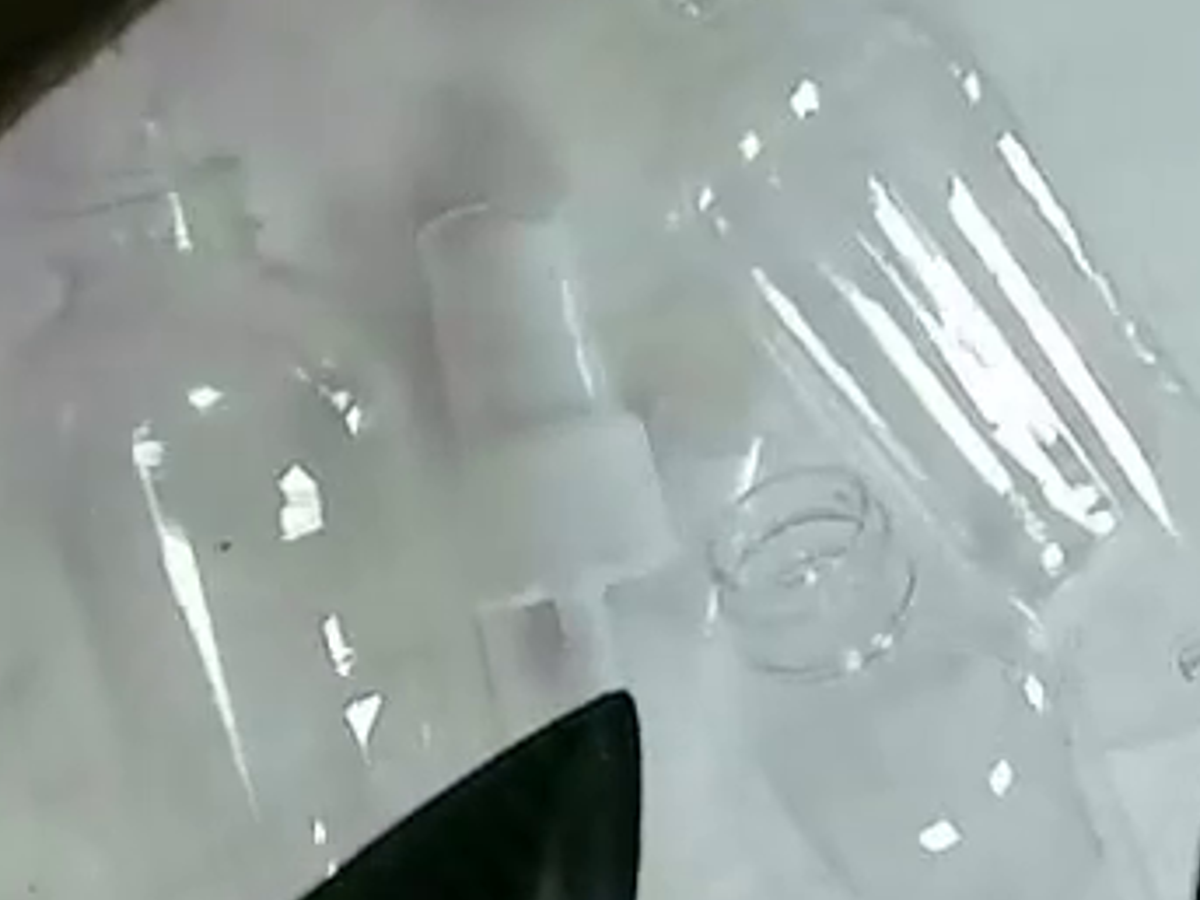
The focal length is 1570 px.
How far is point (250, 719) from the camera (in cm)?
19.4
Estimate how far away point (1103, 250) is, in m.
0.23
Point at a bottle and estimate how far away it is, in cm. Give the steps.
Location: (914, 751)
Endpoints: (838, 888), (1076, 786)
Size in the image = √((1076 - 838)² + (888 - 786)²) = 259 px
Real size ≈ 4.1 cm
Distance from the camera = focal length × real size / size in the image = 1570 × 4.1 / 259 = 24.9 cm
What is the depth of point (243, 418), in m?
0.19
